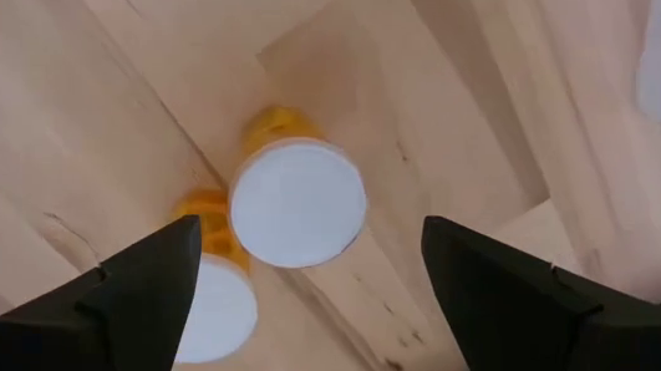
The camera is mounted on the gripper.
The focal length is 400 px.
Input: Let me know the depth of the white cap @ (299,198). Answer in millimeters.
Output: Somewhere near 130 mm.
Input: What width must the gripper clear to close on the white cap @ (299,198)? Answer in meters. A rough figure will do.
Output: That'd be about 0.04 m.
